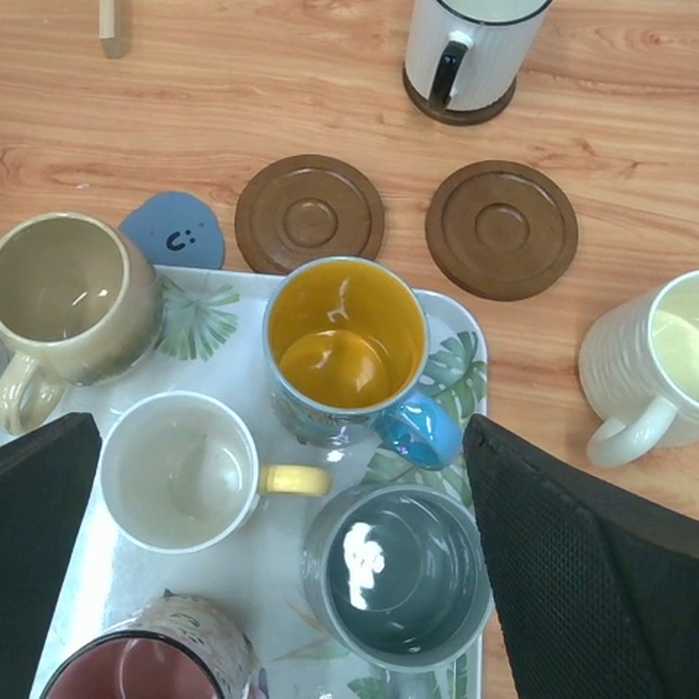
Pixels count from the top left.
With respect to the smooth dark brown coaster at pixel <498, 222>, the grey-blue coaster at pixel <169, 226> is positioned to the left in the frame.
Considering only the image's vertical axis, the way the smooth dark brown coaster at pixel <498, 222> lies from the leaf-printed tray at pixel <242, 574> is up.
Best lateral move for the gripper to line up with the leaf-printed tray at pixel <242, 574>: left.
